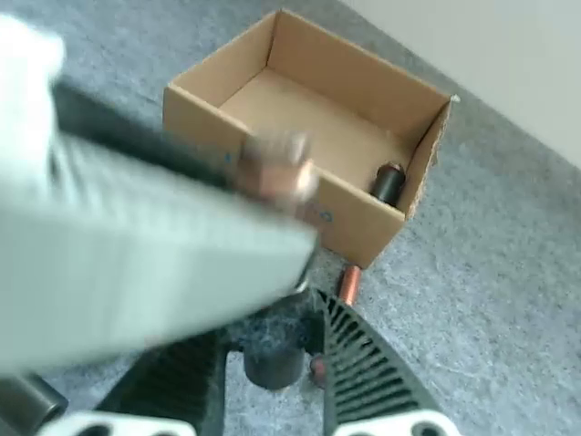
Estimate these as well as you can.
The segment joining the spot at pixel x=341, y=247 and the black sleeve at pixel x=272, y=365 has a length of 14.9 cm.
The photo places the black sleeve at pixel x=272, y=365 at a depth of 11.0 cm.
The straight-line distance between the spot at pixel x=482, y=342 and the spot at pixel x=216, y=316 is 21.9 cm.
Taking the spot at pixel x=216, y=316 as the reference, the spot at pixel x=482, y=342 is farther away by 16.8 cm.
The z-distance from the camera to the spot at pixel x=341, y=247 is 25.2 cm.
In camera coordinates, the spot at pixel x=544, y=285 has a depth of 29.0 cm.
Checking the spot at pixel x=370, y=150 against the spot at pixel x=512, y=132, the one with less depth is the spot at pixel x=370, y=150.
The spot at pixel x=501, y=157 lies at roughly 37.9 cm from the camera.
